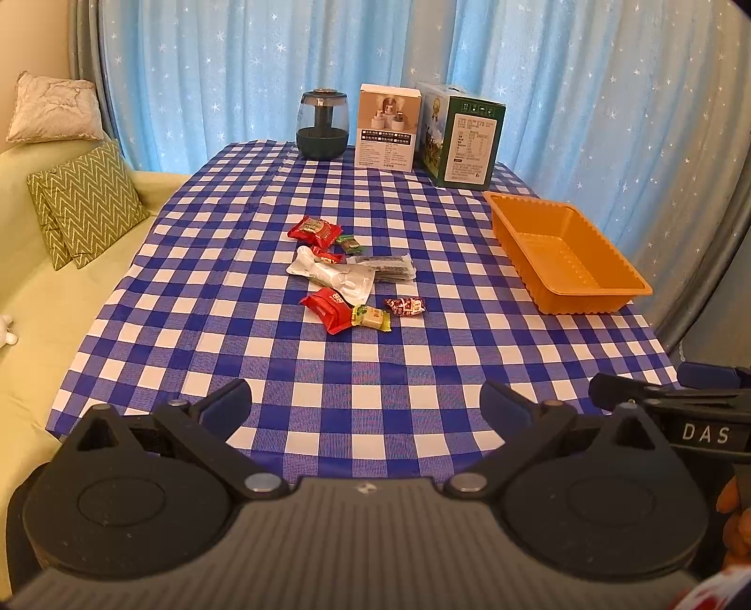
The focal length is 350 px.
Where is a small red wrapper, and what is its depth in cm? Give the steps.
Location: (327, 301)
Edge pixels: (314, 293), (347, 327)
Size in pixels = sqrt((347 - 314)^2 + (327 - 293)^2) = 47 px
True size: about 5.4 cm
Depth = focal length * true size / size in pixels = 350 * 5.4 / 47 = 40.2 cm
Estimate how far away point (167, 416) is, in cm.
8.0
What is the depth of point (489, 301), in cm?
45.0
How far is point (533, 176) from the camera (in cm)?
98.7
